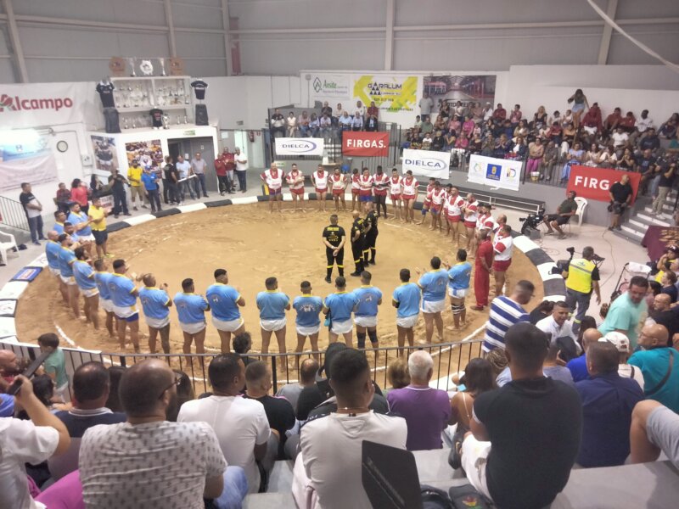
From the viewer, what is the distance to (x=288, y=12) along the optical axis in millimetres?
26109

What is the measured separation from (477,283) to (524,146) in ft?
28.9

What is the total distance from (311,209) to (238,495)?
14776mm

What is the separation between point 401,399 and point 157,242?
11962mm

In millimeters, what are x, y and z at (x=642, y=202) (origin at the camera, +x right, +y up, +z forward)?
(8754, 1506, 14148)

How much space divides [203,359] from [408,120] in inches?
737

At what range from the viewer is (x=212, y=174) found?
20.0 m

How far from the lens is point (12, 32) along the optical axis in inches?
680

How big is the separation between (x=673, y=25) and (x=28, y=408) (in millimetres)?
22269

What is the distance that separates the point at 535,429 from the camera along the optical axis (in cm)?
249

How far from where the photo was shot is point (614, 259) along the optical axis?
12180 mm

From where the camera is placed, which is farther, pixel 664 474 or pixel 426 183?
pixel 426 183

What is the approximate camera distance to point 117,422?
10.9 feet

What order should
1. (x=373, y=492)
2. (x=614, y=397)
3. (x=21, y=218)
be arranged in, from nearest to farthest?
(x=373, y=492)
(x=614, y=397)
(x=21, y=218)

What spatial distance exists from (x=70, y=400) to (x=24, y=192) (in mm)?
9090

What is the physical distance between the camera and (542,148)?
16.4m

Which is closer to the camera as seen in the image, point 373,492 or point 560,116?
point 373,492

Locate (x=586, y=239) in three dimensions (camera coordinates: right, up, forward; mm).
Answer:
(6894, 414, 13664)

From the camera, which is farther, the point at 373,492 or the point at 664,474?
the point at 664,474

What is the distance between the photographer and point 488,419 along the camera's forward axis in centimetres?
260

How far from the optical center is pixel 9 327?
952cm

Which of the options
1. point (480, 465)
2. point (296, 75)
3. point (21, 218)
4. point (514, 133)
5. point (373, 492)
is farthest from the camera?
point (296, 75)

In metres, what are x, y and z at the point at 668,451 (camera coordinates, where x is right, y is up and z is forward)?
(2.00, -1.20, 2.98)
